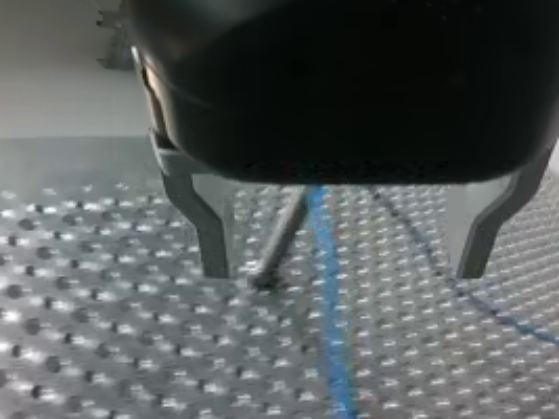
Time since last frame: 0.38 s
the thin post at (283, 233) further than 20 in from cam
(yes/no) no
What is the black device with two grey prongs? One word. Gripper
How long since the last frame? It has been 0.38 s since the last frame.
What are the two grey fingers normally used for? They are normally used for grasping and holding objects.
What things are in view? A black rounded gripper body with two grey fingers, a thin rod, blue lines and a bumpy metallic surface are in view.
